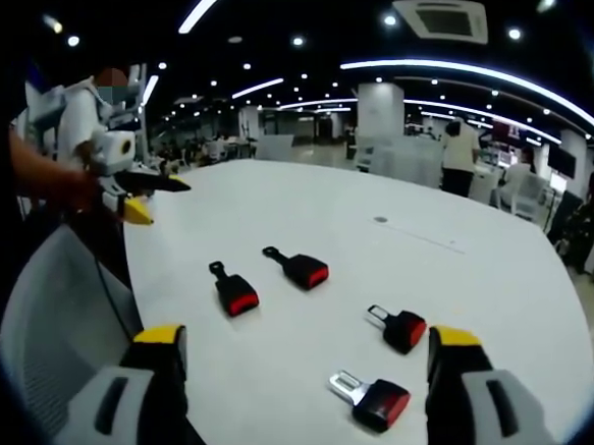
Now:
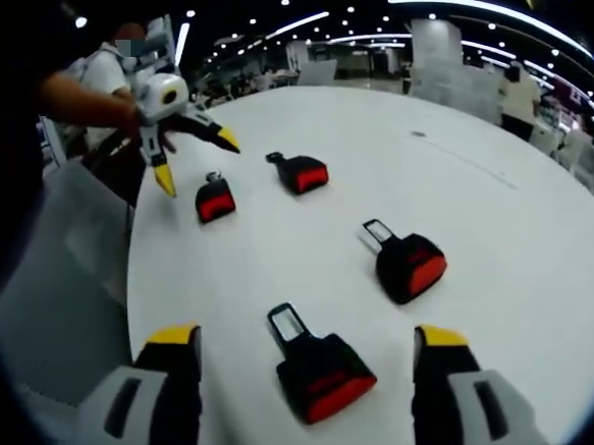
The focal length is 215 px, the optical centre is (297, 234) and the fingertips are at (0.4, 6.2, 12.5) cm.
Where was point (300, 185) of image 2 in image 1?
[309, 283]
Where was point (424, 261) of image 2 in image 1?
[415, 326]
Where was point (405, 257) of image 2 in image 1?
[403, 326]
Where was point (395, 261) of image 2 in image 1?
[398, 330]
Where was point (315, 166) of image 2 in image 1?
[319, 266]
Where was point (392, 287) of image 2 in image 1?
[398, 345]
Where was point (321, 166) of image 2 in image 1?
[324, 266]
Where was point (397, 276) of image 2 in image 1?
[401, 338]
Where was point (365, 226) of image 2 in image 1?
[369, 311]
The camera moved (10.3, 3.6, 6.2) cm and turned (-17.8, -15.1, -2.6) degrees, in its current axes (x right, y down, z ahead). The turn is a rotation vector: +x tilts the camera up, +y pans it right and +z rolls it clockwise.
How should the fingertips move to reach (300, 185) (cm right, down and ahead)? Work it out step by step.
Match in image 1: (309, 283)
Lens distortion: small
Corrected for the turn = (309, 283) rotated by (17.8, 15.1, 2.6) degrees = (367, 218)
Parallax in x = 367 - 300 = 67 px
Pixels from centre = 367 - 297 = 70 px
Depth = (focal length × move right - pixels from centre × move ahead) / parallax = (215 × 10.3 - 70 × 6.2) / 67 = (2214.5 - 434) / 67 = 1780.5 / 67 = 26.6 cm
Right of the camera = (x - centre x) × depth / focal length = (300 - 297) × 26.6 / 215 = 0.4 cm
Down from the camera = (y - centre y) × depth / focal length = (185 - 234) × 26.6 / 215 = -6.1 cm
From the fingertips = (right, down, depth) - fingertips = (0.4, -6.1, 26.6) - (0.4, 6.2, 12.5) = (0.0, -12.3, 14.1) cm
Is that point where the fingertips would close? no
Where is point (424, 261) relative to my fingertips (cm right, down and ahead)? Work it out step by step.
Match in image 1: (415, 326)
Lens distortion: too large to triangulate
Depth ≈ 13.9 cm
Right of the camera ≈ 9.4 cm
Down from the camera ≈ 2.0 cm
From the fingertips = (right, down, depth) - fingertips = (9.4, 2.0, 13.9) - (0.4, 6.2, 12.5) = (9.0, -4.2, 1.4) cm
Is that point where the fingertips would close? no
